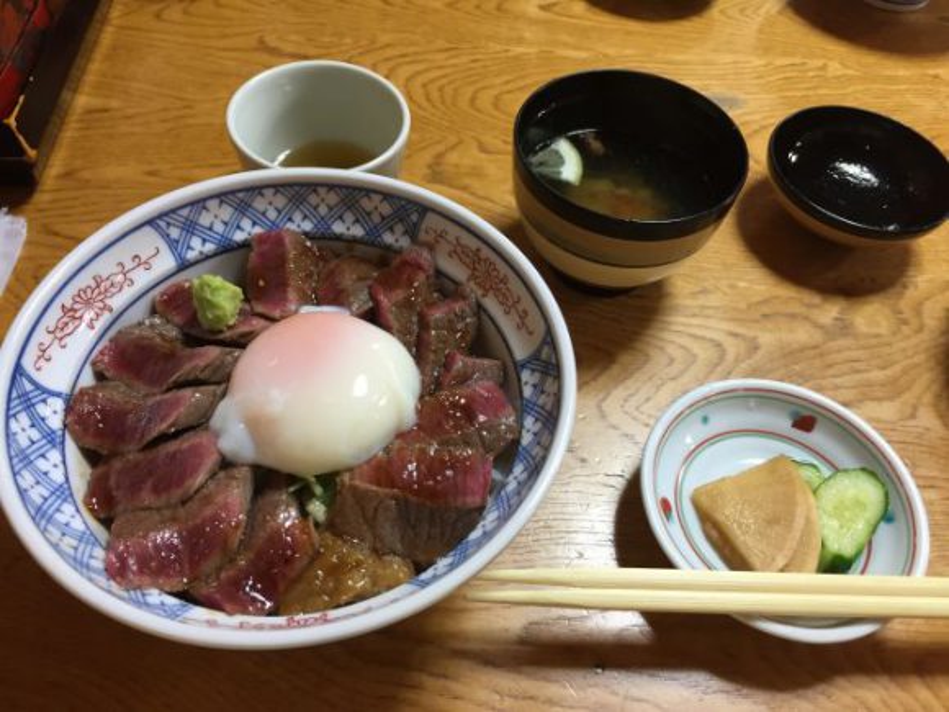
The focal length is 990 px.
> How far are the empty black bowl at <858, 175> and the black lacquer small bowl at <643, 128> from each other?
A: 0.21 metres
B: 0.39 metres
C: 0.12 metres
C
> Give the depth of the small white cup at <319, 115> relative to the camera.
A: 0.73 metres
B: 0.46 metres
B
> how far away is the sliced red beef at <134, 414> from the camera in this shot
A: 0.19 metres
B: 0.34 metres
B
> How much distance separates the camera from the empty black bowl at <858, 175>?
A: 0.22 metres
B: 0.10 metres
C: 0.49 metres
C
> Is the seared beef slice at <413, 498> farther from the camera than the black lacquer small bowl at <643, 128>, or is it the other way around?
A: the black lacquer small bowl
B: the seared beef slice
A
